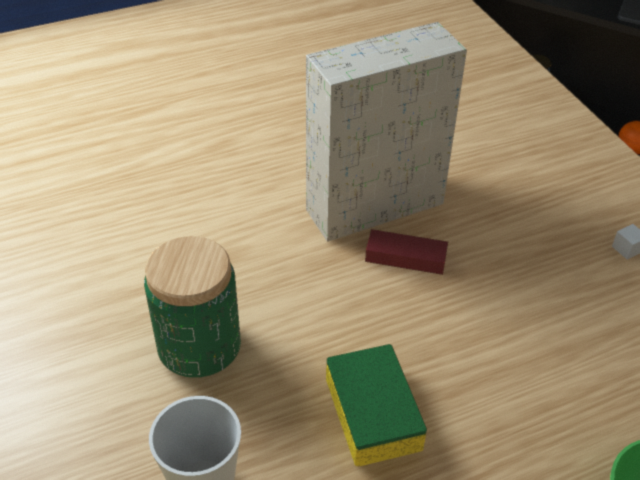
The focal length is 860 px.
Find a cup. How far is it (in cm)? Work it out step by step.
Pixel: (196, 440)
Edges: (149, 438), (239, 438)
Span in the image = 239 - 149 = 90 px
Physical span ≈ 7.7 cm
Distance = focal length * physical span / span in the image = 860 * 7.7 / 90 = 73.6 cm
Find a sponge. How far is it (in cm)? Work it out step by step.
Pixel: (375, 405)
Edges: (358, 351), (394, 457)
Span in the image = sqrt((394 - 358)^2 + (457 - 351)^2) = 112 px
Physical span ≈ 10.9 cm
Distance = focal length * physical span / span in the image = 860 * 10.9 / 112 = 83.7 cm
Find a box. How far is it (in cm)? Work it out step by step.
Pixel: (380, 127)
Edges: (306, 132), (453, 132)
Span in the image = 453 - 306 = 147 px
Physical span ≈ 16.9 cm
Distance = focal length * physical span / span in the image = 860 * 16.9 / 147 = 98.9 cm
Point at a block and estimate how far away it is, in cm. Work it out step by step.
Pixel: (627, 241)
Edges: (621, 229), (634, 255)
Span in the image = sqrt((634 - 621)^2 + (255 - 229)^2) = 29 px
Physical span ≈ 3.3 cm
Distance = focal length * physical span / span in the image = 860 * 3.3 / 29 = 97.9 cm
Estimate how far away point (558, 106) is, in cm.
121.0
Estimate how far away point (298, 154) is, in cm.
113.0
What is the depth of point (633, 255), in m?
1.00
